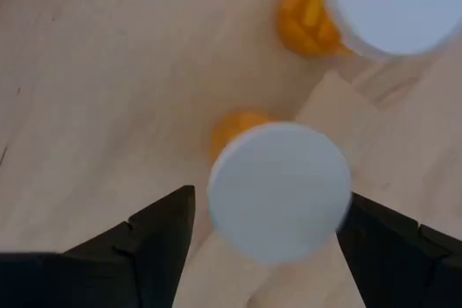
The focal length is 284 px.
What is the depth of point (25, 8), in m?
0.107
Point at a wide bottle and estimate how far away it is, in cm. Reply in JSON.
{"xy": [279, 190], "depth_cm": 8.0}
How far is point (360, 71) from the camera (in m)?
0.140
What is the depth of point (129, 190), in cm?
13.4
